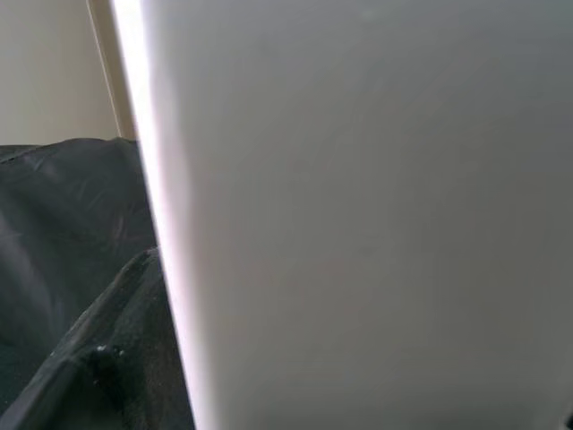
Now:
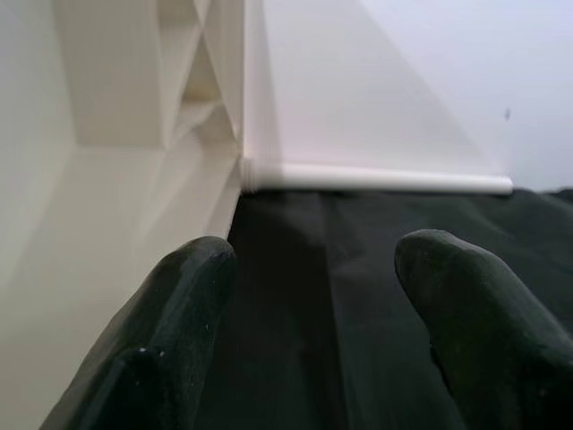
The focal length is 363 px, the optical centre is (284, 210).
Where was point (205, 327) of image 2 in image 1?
on the gripper
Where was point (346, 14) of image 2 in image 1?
out of view
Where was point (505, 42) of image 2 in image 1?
out of view
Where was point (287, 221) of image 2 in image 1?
hidden
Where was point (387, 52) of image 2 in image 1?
out of view
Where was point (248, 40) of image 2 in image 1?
out of view
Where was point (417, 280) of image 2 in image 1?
on the gripper
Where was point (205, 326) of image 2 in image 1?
on the gripper
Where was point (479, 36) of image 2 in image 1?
out of view
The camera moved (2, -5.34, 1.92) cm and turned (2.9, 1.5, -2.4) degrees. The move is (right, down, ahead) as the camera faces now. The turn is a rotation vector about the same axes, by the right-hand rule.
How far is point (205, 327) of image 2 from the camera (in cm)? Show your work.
Same point in image 1: it moves with the camera, so can't triangulate
Depth by eye ≈ 7.6 cm
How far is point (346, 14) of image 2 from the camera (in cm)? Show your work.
Same point in image 1: out of view, so can't triangulate
Depth by eye ≈ 45.2 cm
